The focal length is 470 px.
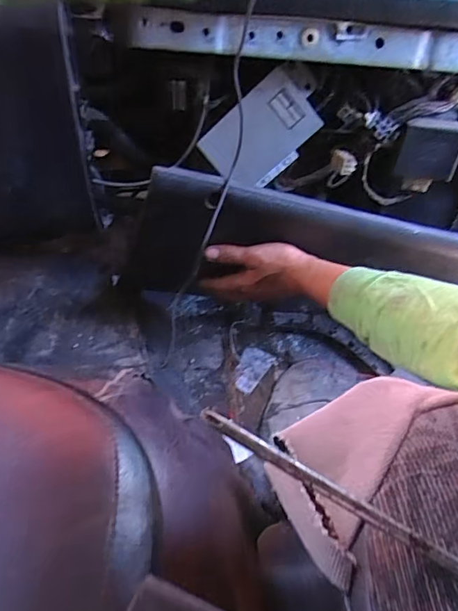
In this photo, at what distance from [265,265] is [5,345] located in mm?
377

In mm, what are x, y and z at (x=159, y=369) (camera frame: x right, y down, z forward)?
(-96, 88, 645)

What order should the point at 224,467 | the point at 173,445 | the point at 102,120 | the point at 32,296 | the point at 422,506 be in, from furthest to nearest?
the point at 32,296, the point at 102,120, the point at 224,467, the point at 173,445, the point at 422,506

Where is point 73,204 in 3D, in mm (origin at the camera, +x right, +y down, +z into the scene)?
(-196, -126, 589)

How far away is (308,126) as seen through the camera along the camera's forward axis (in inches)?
22.16

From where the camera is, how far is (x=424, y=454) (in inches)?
8.37

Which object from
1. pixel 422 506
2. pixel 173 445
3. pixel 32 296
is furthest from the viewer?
pixel 32 296

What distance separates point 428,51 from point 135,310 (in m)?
0.499

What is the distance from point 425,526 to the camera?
0.181 meters

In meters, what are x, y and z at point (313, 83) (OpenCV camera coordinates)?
(0.101, -0.265, 0.567)

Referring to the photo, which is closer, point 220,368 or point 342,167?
point 342,167

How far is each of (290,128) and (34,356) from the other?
44.6cm

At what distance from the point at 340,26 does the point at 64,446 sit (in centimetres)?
46.4

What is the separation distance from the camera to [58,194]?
56.8 centimetres

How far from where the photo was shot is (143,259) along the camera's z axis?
0.744m

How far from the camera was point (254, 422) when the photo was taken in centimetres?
70.8

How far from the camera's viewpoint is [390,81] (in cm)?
56.8

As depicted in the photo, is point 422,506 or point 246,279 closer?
point 422,506

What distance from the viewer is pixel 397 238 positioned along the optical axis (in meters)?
0.585

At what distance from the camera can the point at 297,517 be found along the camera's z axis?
0.654 feet

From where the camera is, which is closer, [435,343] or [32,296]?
[435,343]

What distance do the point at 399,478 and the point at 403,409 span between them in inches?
1.97

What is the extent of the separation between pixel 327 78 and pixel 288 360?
434 mm
